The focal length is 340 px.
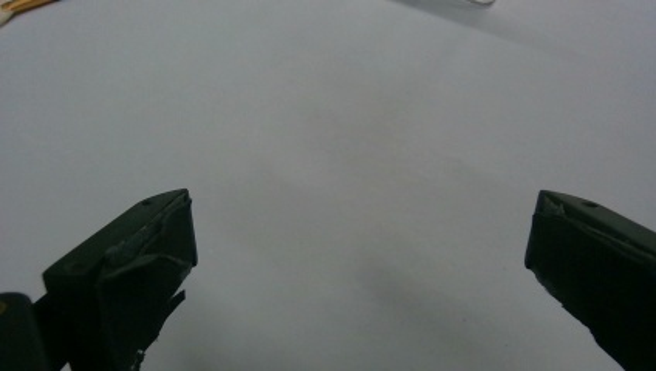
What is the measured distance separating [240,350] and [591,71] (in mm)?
241

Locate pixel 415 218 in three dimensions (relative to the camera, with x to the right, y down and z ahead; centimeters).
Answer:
(4.3, 1.6, 16.4)

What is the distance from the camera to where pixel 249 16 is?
0.768 feet

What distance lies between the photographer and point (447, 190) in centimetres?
16.9

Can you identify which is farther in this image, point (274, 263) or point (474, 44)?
point (474, 44)

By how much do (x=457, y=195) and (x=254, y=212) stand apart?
0.102 meters

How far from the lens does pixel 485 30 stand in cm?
21.3

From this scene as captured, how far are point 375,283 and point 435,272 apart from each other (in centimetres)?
2.8

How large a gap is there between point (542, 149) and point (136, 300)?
0.625 ft

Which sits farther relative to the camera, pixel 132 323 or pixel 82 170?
pixel 82 170

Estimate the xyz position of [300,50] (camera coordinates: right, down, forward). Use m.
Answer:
(-0.017, -0.087, 0.216)

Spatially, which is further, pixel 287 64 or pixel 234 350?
pixel 287 64

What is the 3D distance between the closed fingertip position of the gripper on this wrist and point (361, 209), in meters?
0.057

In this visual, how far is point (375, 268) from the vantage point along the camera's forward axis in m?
0.156

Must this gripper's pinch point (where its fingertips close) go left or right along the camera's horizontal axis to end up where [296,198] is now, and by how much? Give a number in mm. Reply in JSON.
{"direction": "left", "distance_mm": 25}

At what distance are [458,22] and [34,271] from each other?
0.920 ft

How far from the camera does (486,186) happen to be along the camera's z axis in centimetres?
16.8

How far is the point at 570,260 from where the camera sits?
74 mm

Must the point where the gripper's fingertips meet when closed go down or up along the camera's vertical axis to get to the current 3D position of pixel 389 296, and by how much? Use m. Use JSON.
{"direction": "down", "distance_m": 0.043}

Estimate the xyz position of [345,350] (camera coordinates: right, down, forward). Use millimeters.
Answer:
(8, 70, 142)

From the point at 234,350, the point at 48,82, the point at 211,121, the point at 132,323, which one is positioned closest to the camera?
the point at 132,323

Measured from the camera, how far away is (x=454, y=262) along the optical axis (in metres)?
0.154

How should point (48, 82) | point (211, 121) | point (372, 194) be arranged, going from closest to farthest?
point (372, 194) < point (211, 121) < point (48, 82)

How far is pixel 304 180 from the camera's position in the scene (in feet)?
0.581

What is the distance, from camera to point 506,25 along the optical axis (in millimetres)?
213

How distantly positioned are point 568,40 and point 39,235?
1.057 ft

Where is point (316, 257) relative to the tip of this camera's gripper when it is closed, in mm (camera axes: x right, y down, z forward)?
(-14, 28, 47)
